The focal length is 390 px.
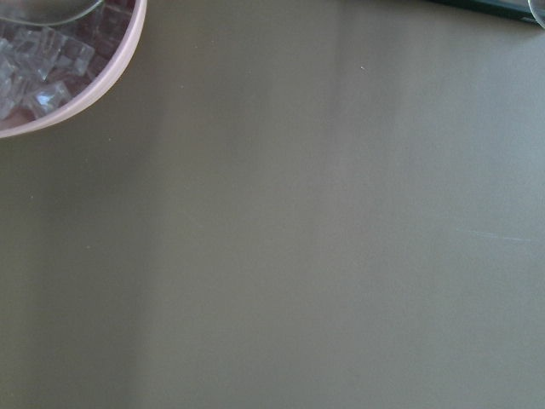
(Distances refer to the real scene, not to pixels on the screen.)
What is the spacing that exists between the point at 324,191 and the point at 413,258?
0.10 metres

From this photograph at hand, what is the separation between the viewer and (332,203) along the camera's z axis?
1.093 ft

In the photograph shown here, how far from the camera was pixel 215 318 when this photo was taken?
0.33 m

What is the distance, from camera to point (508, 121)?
0.34 metres

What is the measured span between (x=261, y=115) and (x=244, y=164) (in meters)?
0.04

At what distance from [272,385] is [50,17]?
1.034 feet

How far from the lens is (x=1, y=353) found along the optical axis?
1.040ft

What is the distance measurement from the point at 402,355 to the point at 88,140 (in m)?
0.32

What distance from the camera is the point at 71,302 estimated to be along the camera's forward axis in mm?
319

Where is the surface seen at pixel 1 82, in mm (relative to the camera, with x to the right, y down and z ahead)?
(-178, -79, 257)

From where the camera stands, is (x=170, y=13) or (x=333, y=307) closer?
(x=170, y=13)

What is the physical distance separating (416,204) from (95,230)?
0.27 meters

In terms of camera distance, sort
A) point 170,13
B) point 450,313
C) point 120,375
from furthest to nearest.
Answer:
point 450,313 → point 120,375 → point 170,13

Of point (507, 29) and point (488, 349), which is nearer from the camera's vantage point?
point (507, 29)

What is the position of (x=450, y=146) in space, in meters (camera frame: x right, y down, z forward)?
(0.152, -0.048, 0.339)

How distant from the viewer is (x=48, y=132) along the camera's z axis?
1.005ft

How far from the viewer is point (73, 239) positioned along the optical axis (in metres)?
0.32

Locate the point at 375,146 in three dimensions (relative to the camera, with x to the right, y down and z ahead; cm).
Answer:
(8.6, -4.7, 33.2)

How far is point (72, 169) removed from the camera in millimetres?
310

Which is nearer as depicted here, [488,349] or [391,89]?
[391,89]

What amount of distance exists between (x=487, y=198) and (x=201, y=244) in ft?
0.83

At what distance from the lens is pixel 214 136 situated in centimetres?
31.9

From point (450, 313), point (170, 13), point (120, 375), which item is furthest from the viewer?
point (450, 313)
